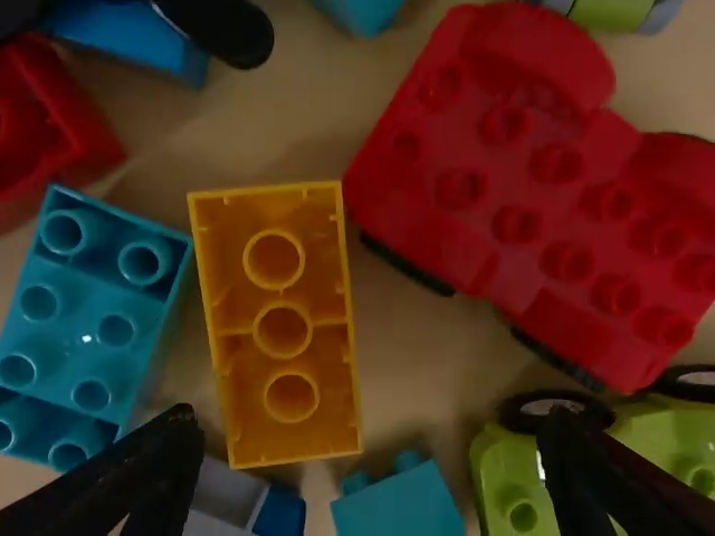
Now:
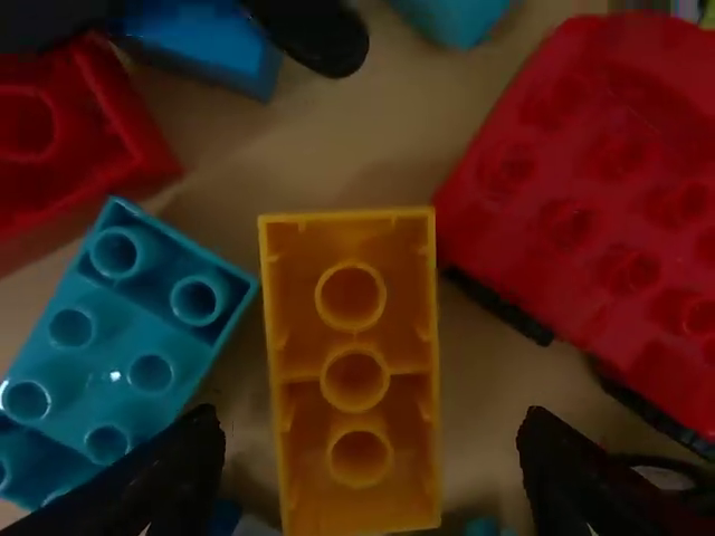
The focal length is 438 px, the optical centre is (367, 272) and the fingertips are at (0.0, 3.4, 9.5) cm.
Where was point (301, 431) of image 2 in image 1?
[241, 377]
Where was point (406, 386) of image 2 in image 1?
[333, 338]
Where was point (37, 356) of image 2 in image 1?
[16, 333]
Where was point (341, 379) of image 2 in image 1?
[272, 331]
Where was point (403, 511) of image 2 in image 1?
[333, 441]
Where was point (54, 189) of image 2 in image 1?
[6, 178]
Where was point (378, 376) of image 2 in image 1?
[304, 328]
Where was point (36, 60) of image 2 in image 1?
out of view
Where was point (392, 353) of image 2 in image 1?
[315, 308]
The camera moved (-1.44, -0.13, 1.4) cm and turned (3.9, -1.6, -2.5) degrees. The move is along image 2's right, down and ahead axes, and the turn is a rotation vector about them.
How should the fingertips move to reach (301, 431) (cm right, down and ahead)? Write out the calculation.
In image 1: (241, 377)
Lens distortion: small
Without the rotation = (241, 377) rotated by (-3.9, 1.6, 2.5) degrees = (247, 403)
Shift in x = 247 - 301 = -54 px
Pixels from centre = 247 - 367 = -120 px
Depth = (focal length × move right - pixels from centre × move ahead) / shift = (438 × (-1.44) - (-120) × 1.4) / (-54) = (-630.72 - (-168)) / (-54) = -462.72 / (-54) = 8.6 cm
Right of the camera = (x - centre x) × depth / focal length = (301 - 367) × 8.6 / 438 = -1.3 cm
Down from the camera = (y - centre y) × depth / focal length = (431 - 272) × 8.6 / 438 = 3.1 cm
Offset = (right, down, depth) - fingertips = (-1.3, 3.1, 8.6) - (0.0, 3.4, 9.5) = (-1.3, -0.3, -0.9) cm
Between the fingers? yes
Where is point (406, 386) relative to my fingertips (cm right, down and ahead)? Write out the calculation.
In image 1: (333, 338)
Lens distortion: small
Without the rotation = (333, 338) rotated by (-3.9, 1.6, 2.5) degrees = (341, 367)
Shift in x = 341 - 406 = -65 px
Pixels from centre = 341 - 367 = -26 px
Depth = (focal length × move right - pixels from centre × move ahead) / shift = (438 × (-1.44) - (-26) × 1.4) / (-65) = (-630.72 - (-36.4)) / (-65) = -594.32 / (-65) = 9.1 cm
Right of the camera = (x - centre x) × depth / focal length = (406 - 367) × 9.1 / 438 = 0.8 cm
Down from the camera = (y - centre y) × depth / focal length = (386 - 272) × 9.1 / 438 = 2.4 cm
Offset = (right, down, depth) - fingertips = (0.8, 2.4, 9.1) - (0.0, 3.4, 9.5) = (0.8, -1.0, -0.4) cm
Between the fingers? maybe
